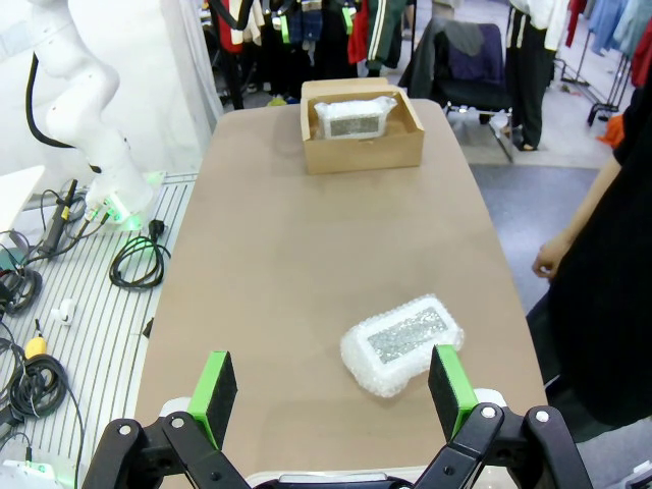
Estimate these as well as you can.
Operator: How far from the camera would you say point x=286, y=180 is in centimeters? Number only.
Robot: 75
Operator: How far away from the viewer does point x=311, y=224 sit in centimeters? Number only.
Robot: 67
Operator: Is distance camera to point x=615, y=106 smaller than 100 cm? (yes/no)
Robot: No
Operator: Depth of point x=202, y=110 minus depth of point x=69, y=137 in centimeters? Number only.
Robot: 138
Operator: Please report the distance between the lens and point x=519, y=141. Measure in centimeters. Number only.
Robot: 224
